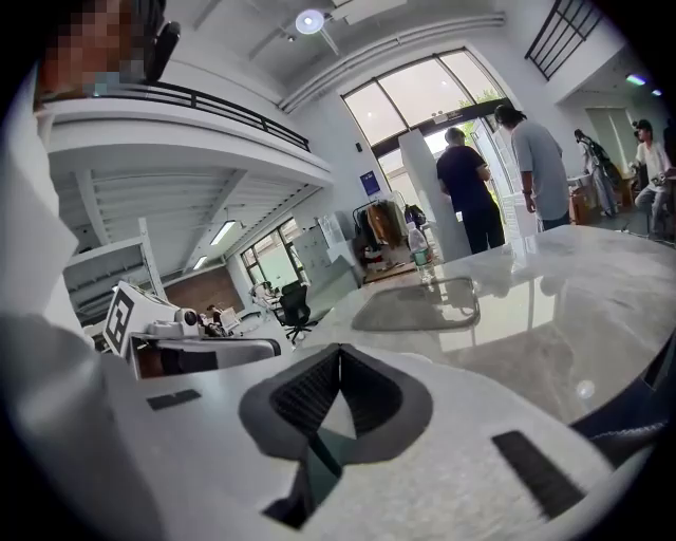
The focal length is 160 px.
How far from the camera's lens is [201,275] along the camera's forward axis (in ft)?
14.39

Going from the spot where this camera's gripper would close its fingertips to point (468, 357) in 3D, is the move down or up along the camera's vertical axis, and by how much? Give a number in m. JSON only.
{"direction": "down", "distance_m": 0.108}

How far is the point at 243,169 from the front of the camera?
5.893 ft

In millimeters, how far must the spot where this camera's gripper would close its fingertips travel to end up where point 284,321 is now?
2735

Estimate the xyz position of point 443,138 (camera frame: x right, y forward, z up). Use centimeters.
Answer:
(217.9, 251.5, 267.0)

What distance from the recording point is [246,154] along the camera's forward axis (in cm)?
152.7

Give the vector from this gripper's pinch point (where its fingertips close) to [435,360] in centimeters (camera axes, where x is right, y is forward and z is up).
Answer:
(17.9, 13.1, -12.2)

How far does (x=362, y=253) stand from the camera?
3.08 m

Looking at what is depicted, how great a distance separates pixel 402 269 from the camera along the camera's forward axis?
251.0 centimetres

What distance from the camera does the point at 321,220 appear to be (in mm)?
3225

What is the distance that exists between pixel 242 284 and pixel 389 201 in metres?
5.43

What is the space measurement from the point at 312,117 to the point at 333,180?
5.967 ft

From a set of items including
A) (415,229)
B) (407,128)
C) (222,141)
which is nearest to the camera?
(415,229)

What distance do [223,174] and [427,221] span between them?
325.7cm

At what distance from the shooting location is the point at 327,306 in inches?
129.50

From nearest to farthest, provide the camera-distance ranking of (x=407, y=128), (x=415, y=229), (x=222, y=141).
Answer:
(x=415, y=229) < (x=222, y=141) < (x=407, y=128)

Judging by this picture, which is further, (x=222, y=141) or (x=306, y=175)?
(x=306, y=175)

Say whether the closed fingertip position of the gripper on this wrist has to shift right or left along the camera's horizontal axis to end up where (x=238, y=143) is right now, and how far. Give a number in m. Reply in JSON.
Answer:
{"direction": "left", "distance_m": 1.217}

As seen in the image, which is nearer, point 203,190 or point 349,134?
point 203,190

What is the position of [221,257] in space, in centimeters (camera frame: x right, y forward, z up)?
(-447.2, 515.3, 26.1)

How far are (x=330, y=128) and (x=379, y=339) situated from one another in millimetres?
4245

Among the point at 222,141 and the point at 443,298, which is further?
the point at 222,141

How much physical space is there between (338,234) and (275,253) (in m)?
2.63

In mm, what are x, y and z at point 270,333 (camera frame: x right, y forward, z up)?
(-1589, 3293, -1576)

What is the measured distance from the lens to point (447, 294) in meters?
0.42

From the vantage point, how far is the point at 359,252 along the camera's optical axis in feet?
10.16

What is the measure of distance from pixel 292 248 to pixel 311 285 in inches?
59.53
